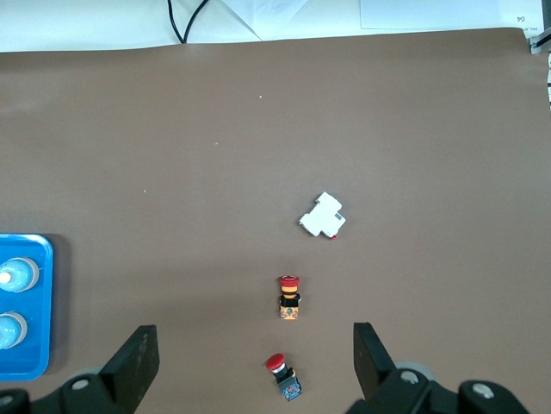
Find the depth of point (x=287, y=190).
66.0 cm
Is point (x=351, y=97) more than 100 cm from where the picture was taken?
No
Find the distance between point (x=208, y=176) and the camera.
65.5 cm
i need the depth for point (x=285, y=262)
65.4 cm
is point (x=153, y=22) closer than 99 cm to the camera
Yes
